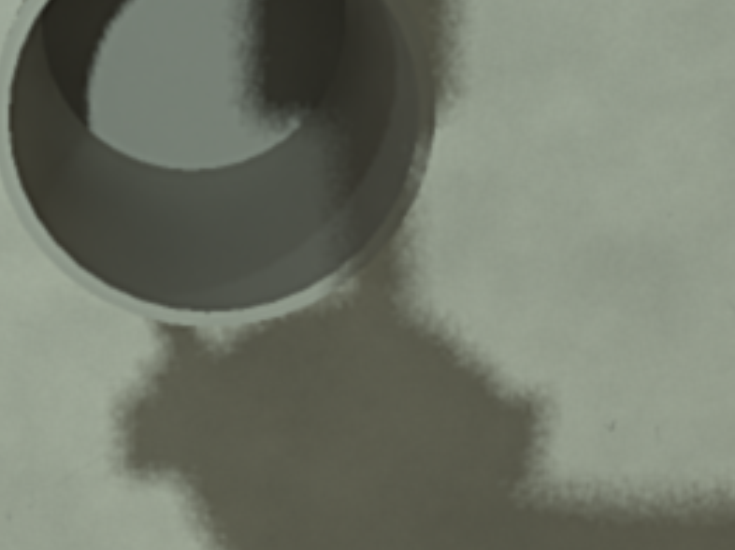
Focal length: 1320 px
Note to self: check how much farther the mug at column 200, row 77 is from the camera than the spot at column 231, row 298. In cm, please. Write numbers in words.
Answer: Six centimetres.
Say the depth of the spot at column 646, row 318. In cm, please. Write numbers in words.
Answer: Thirty-six centimetres.
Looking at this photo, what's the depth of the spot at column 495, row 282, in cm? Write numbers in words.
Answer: Thirty-five centimetres.
